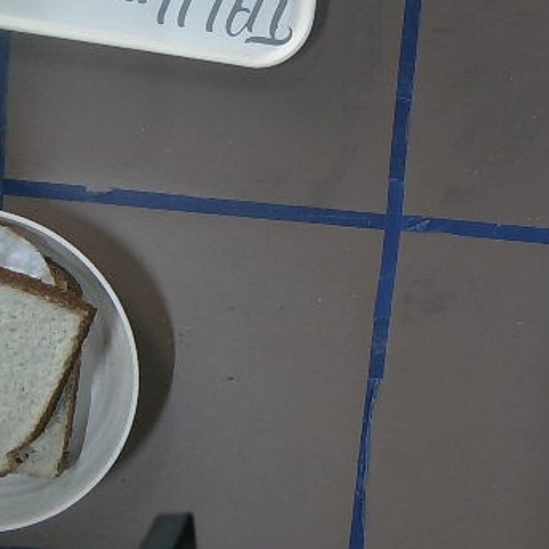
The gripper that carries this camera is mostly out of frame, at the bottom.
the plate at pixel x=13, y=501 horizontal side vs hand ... Left
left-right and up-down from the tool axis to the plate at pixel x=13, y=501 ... 9 inches to the left, 5 inches down
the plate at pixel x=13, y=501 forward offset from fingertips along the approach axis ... 11 inches
